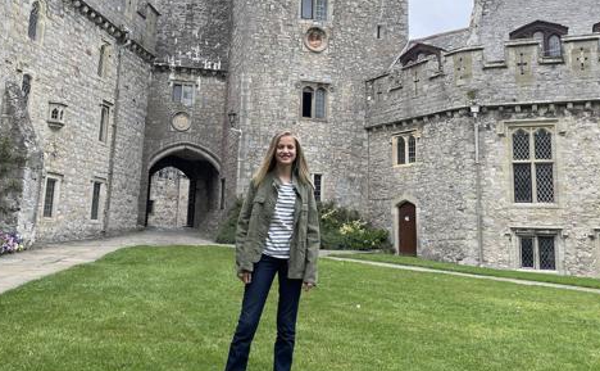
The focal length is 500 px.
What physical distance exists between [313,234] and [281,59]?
58.3 ft

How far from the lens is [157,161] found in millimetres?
22294

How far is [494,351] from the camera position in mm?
5233

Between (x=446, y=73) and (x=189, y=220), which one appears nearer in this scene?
(x=446, y=73)

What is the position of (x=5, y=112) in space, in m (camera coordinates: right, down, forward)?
(-8.25, -2.05, 13.66)

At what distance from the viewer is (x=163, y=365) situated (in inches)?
162

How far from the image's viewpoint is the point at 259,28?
20.4 m

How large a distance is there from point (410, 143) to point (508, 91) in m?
3.90

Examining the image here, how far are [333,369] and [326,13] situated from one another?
1924cm

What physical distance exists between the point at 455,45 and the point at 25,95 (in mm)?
16121

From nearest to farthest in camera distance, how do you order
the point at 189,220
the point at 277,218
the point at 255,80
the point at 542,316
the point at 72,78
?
the point at 277,218 → the point at 542,316 → the point at 72,78 → the point at 255,80 → the point at 189,220

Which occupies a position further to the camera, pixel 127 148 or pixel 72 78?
pixel 127 148

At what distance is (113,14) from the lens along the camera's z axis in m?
18.9

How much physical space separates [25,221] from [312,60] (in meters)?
12.7

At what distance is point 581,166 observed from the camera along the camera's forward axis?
1644cm

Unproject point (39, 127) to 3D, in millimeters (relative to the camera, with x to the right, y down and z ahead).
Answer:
(-8262, -1828, 15473)

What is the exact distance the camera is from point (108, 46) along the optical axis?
18.9m

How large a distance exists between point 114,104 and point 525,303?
53.4ft

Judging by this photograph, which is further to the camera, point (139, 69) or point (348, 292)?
point (139, 69)

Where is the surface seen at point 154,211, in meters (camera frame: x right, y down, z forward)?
(-12.14, 2.13, 41.24)

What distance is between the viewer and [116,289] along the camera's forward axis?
7564mm

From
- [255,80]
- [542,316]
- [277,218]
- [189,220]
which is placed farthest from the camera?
[189,220]

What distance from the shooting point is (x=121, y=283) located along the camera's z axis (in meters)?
8.14
